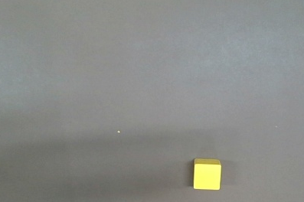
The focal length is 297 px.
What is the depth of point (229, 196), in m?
0.60
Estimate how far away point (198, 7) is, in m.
0.54
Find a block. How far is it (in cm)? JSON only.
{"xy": [207, 174], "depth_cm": 54.8}
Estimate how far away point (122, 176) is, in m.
0.60
